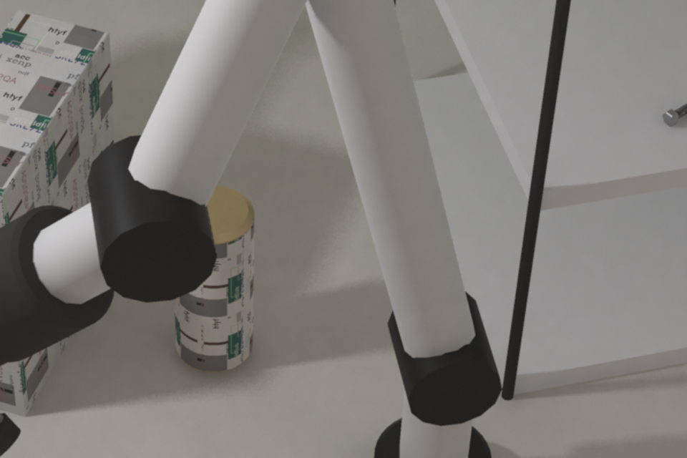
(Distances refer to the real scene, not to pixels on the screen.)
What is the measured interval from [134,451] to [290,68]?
40.1 centimetres

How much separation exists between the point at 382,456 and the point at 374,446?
5.0 cm

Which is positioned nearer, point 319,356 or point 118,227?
point 118,227

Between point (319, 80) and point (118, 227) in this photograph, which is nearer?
point (118, 227)

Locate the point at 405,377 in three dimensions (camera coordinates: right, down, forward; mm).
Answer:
(37, 89, 1296)

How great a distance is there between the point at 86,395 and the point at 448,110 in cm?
37.7

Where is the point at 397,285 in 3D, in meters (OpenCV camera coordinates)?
(0.031, 0.033, 1.240)

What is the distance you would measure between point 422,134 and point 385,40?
81 mm

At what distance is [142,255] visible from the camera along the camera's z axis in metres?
1.06

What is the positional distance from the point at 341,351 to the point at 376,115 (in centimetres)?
38.5

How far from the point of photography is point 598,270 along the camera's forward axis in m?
1.53

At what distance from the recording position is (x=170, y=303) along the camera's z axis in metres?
1.51

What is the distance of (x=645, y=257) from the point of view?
154.1 centimetres

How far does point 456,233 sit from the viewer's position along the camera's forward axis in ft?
5.09

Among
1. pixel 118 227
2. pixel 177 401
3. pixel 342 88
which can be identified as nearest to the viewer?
pixel 118 227

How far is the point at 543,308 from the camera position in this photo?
1502mm

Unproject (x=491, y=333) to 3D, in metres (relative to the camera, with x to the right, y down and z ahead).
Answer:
(0.102, 0.072, 1.483)

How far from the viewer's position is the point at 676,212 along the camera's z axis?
61.98 inches

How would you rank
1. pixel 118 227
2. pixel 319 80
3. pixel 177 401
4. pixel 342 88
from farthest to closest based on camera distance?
pixel 319 80 > pixel 177 401 > pixel 342 88 > pixel 118 227

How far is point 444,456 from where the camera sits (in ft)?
4.43

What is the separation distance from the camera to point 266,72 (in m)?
1.06

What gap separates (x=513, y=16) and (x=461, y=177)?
0.18 metres
